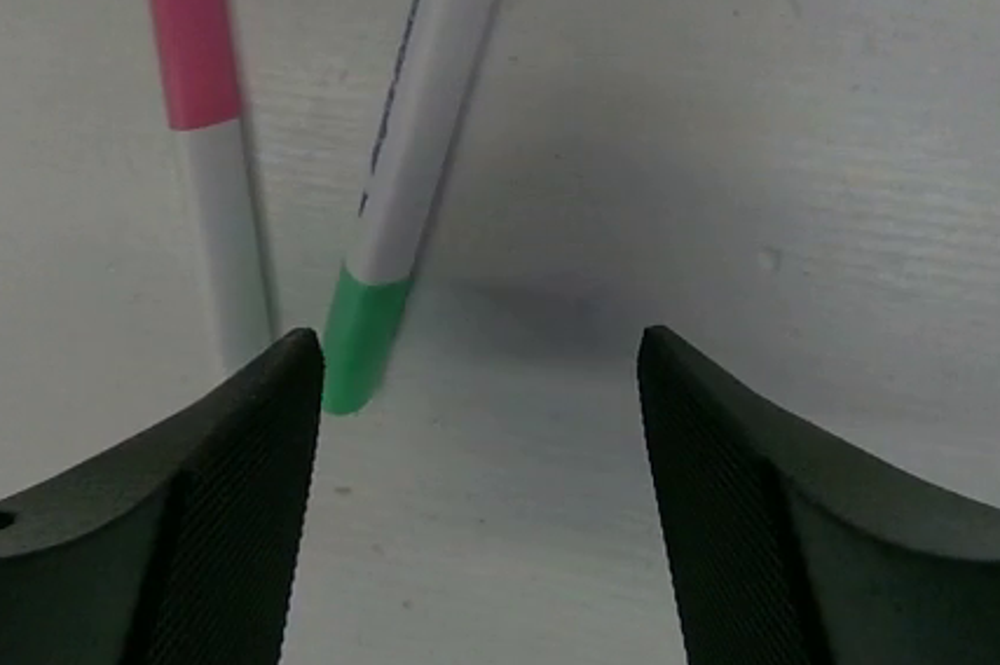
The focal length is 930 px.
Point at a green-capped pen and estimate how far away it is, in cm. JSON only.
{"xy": [436, 90], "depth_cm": 16.0}
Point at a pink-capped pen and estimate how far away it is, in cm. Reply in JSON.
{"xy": [209, 136], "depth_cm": 16.5}
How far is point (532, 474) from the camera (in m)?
0.187
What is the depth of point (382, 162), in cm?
16.7
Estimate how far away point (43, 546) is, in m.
0.062
